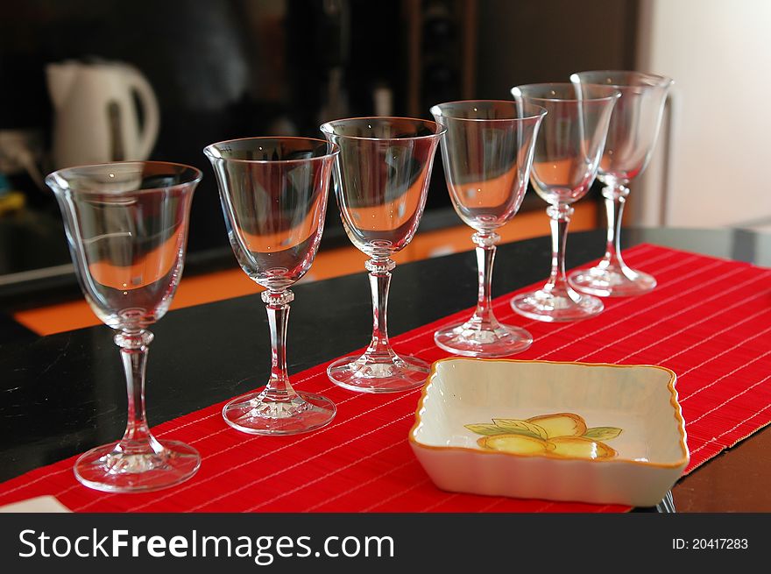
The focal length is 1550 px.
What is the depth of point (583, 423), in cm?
101.2
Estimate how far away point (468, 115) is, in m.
1.175
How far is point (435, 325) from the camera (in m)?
1.264
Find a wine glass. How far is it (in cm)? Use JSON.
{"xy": [130, 295], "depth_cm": 93.6}
